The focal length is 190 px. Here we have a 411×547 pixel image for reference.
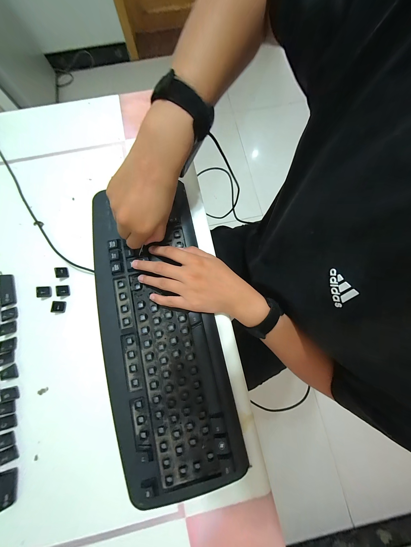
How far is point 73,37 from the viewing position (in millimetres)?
1210

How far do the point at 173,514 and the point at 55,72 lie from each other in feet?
7.401

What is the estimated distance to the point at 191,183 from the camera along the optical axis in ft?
1.118

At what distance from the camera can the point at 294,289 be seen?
0.264 metres

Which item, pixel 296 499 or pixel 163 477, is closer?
pixel 163 477

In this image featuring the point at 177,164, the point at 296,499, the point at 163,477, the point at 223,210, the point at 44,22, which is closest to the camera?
the point at 177,164

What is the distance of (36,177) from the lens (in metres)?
0.342

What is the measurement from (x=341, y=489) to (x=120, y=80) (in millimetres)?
2859

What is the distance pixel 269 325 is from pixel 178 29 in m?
2.069

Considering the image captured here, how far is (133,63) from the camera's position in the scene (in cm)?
133.1

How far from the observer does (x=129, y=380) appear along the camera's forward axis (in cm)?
26.1

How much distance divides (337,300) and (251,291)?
106 mm

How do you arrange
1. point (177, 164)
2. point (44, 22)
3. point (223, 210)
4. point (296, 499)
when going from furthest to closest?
point (44, 22) > point (296, 499) > point (223, 210) > point (177, 164)

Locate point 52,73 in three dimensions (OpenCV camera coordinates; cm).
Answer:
(-106.1, -138.9, 129.7)

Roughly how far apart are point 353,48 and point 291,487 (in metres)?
1.466

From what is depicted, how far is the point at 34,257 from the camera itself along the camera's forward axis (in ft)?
1.025

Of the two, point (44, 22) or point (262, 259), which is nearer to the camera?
point (262, 259)

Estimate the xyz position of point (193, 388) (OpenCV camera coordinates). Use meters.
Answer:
(-0.016, 0.161, 0.262)

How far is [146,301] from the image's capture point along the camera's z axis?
28.5 centimetres

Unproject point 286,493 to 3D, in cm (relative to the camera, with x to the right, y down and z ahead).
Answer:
(38.5, 104.4, 88.6)

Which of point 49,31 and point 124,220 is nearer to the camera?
point 124,220

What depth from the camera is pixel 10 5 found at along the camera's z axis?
102.5 cm

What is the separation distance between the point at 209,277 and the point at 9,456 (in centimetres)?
35.9
